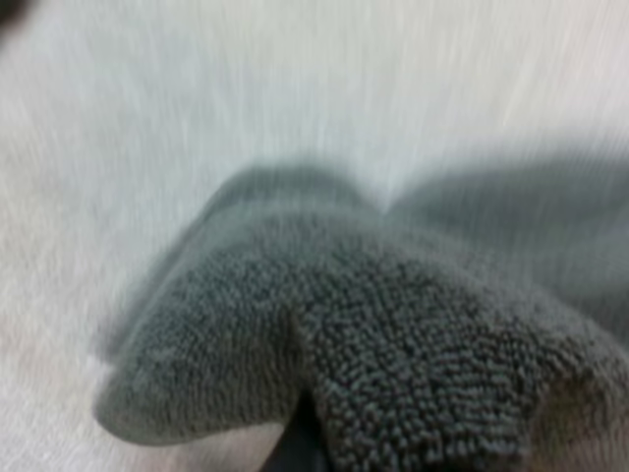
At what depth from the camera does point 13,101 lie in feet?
0.979

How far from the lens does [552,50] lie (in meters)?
0.301

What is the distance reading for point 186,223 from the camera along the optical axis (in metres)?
0.280

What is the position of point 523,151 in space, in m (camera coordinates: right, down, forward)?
(0.097, -0.045, 0.288)

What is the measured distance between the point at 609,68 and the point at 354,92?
0.415 feet

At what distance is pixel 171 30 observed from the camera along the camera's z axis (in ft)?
1.012

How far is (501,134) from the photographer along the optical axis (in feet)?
0.952

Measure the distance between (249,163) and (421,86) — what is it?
0.307 feet

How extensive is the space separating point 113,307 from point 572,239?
22.3 centimetres

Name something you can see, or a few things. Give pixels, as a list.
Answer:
- towel (393, 344)

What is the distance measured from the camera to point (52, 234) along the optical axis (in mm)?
279

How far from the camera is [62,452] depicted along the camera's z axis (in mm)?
252

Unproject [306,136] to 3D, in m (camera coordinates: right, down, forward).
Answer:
(-0.008, -0.053, 0.292)

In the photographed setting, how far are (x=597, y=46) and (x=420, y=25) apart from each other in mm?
88

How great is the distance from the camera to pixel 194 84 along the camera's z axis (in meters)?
0.300
